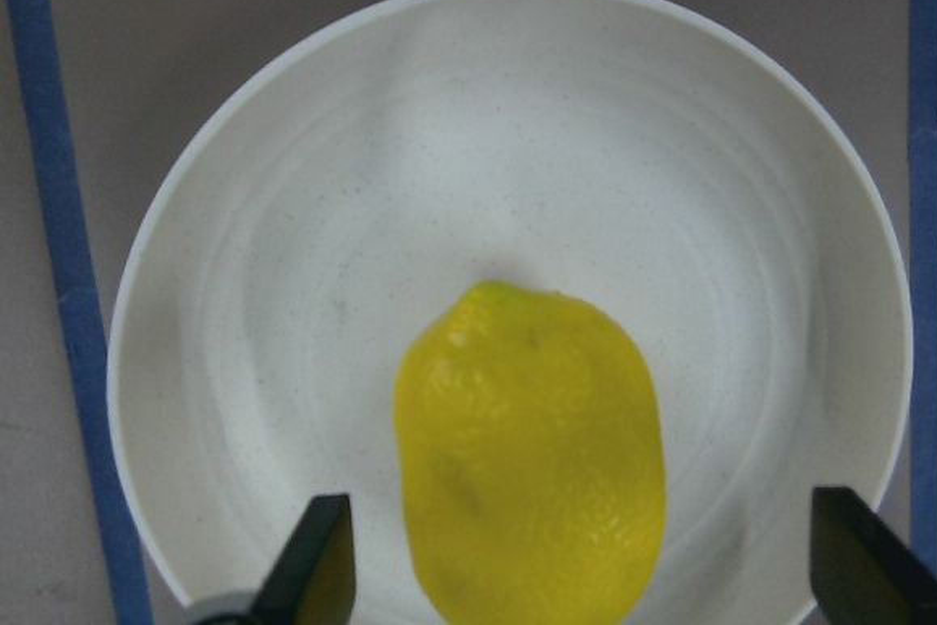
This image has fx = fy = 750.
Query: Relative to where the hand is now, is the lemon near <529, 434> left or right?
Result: left
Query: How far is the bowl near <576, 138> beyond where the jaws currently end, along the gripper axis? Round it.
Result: 5 cm
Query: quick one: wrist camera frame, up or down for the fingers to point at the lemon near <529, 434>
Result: up
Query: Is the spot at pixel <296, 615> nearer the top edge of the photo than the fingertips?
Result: no
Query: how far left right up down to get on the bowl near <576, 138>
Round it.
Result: right 0 cm, then up 8 cm
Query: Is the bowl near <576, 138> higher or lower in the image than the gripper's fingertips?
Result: higher
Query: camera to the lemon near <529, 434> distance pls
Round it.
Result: 15 cm
